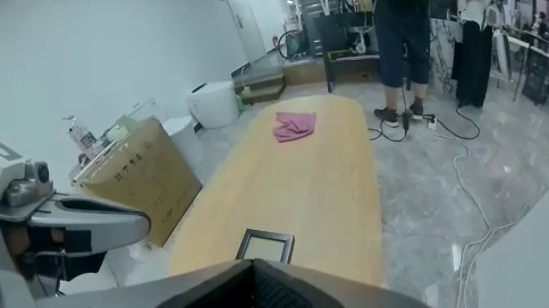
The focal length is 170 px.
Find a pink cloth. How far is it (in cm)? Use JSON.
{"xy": [295, 126], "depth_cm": 60.6}
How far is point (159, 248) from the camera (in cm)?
106.0
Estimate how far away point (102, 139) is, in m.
0.911
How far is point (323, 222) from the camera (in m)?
0.347
